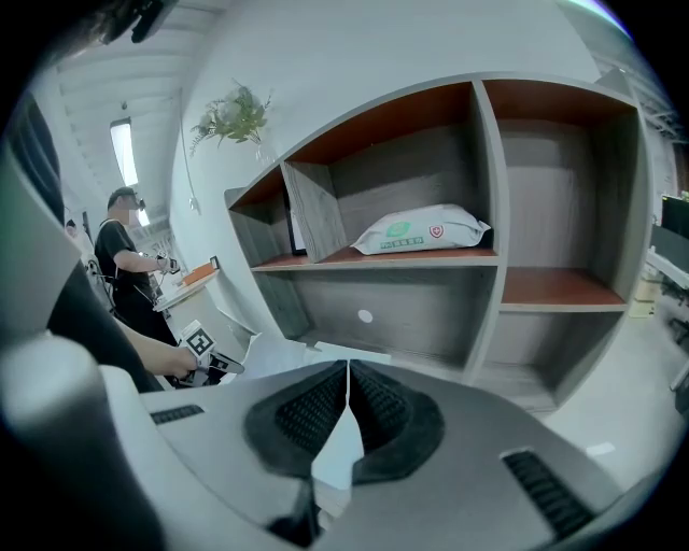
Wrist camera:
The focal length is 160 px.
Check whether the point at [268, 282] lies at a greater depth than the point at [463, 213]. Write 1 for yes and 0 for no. 1
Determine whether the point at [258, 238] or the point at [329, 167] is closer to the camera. the point at [329, 167]
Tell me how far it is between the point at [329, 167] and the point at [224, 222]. 810mm
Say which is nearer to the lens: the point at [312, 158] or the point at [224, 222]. the point at [312, 158]
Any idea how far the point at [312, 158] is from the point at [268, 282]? 436mm
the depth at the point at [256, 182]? 308mm
